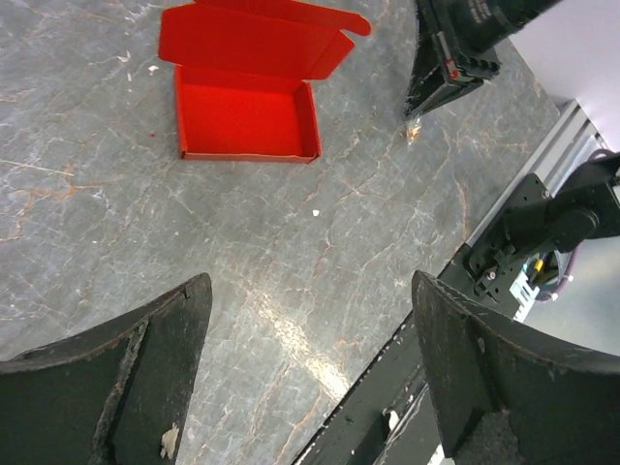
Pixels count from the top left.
The front-to-back separation from the point at (450, 349) back to the point at (302, 255) is 269 mm.
The front-to-back separation from the point at (263, 307) back to the point at (328, 92) is 77 mm.
The range from the camera to the point at (60, 319) is 282 mm.
